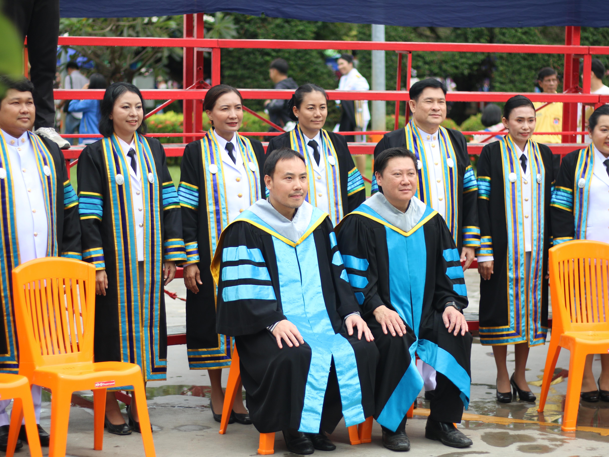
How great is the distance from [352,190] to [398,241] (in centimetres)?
68

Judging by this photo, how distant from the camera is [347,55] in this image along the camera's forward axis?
10147 mm

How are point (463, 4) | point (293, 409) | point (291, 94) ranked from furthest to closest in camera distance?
1. point (463, 4)
2. point (291, 94)
3. point (293, 409)

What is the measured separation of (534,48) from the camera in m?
5.85

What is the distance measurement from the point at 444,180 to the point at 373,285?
92 centimetres

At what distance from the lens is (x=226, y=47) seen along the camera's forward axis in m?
5.21

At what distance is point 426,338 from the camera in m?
3.77

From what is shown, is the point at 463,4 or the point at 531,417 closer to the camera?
the point at 531,417

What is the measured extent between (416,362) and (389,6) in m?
3.14

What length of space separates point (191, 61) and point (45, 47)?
156cm

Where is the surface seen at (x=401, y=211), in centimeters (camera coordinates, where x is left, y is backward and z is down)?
(-50, -389, -9)

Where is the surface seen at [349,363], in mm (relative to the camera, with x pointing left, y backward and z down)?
(-209, -3475, 625)

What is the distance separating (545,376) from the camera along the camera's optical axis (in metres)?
4.14

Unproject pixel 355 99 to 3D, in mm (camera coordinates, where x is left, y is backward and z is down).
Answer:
(-351, -5221, -894)

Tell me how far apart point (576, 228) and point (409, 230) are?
3.98ft

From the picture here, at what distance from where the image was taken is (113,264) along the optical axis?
3.83m

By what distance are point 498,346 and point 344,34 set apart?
14.7m

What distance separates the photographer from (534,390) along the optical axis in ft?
15.3

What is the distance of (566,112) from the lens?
640 centimetres

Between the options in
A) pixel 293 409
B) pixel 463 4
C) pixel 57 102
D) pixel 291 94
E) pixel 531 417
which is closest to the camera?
pixel 293 409

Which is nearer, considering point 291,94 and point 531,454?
point 531,454

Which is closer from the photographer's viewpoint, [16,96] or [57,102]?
[16,96]

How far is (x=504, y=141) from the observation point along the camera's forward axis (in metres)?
4.45
